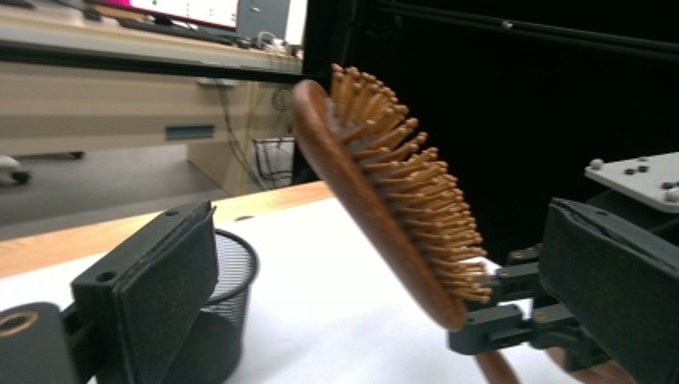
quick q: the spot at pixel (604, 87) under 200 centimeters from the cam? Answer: Yes
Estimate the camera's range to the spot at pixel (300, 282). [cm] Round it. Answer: Its depth is about 40 centimeters.
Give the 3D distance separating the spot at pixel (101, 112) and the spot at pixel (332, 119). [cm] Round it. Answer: Close to 141 centimeters.
